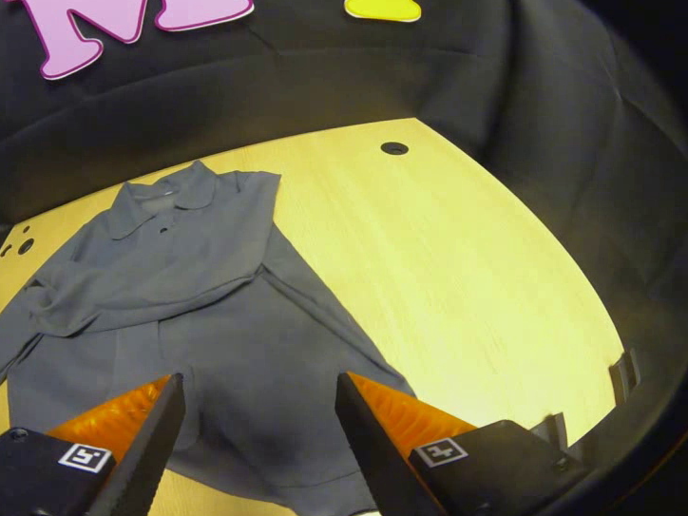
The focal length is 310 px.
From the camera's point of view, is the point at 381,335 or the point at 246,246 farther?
the point at 246,246

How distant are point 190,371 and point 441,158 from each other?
1.873 ft

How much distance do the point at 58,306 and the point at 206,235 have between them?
25.1 centimetres

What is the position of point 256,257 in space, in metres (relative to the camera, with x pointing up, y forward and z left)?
(0.001, 0.366, 0.109)

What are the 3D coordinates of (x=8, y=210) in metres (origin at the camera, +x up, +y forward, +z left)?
(0.134, 0.375, 0.778)

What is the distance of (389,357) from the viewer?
0.299 m

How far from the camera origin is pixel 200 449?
0.691ft

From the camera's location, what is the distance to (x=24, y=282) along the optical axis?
13.33 inches

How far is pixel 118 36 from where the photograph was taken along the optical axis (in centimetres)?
23.5

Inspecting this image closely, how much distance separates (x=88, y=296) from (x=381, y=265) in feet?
1.291

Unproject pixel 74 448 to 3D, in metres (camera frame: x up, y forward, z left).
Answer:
(-0.067, 0.045, 0.071)

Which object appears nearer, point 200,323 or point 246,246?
point 200,323

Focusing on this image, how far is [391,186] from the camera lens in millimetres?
488

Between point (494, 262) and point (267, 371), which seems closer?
point (267, 371)

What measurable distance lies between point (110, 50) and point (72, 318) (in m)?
0.470

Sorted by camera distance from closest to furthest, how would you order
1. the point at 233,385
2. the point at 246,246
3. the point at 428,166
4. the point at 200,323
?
1. the point at 233,385
2. the point at 200,323
3. the point at 246,246
4. the point at 428,166

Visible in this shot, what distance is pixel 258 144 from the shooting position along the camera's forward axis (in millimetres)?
594

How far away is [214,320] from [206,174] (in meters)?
0.349

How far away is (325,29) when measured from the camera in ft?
1.252

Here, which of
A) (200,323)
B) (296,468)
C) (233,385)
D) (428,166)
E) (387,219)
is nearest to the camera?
(296,468)

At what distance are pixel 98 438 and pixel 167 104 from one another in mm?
556

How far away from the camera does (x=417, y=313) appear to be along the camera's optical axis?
0.333 meters

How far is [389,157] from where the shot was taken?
1.805 feet
